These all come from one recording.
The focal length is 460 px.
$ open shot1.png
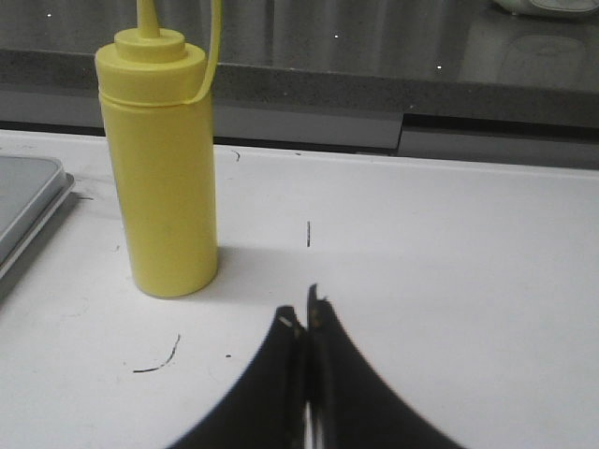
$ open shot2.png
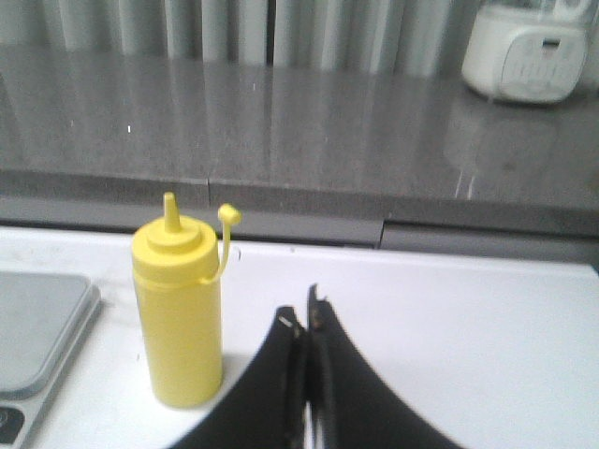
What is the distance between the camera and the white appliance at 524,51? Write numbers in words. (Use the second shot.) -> Eighty-five centimetres
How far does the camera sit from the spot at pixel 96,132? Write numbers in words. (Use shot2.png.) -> Sixty-seven centimetres
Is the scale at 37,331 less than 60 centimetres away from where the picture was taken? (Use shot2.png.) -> Yes
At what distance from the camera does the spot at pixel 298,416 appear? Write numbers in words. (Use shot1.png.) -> Eight centimetres
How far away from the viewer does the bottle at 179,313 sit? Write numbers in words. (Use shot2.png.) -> Thirty-three centimetres
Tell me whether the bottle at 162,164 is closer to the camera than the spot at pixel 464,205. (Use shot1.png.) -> Yes
